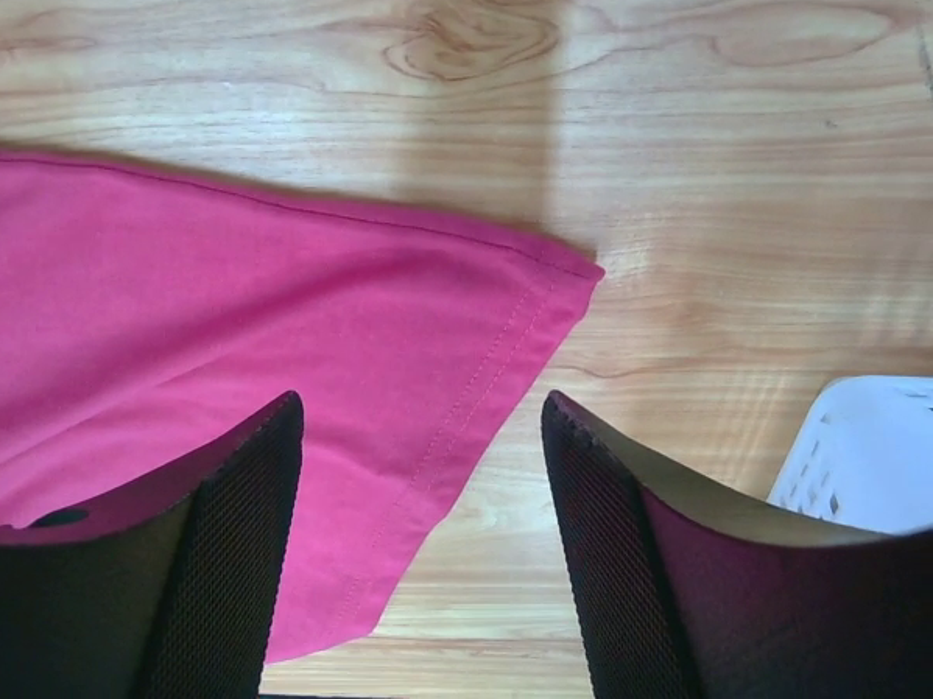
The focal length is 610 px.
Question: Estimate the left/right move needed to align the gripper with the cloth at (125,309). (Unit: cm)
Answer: Left 10.5 cm.

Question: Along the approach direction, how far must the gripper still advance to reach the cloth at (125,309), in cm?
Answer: About 5.9 cm.

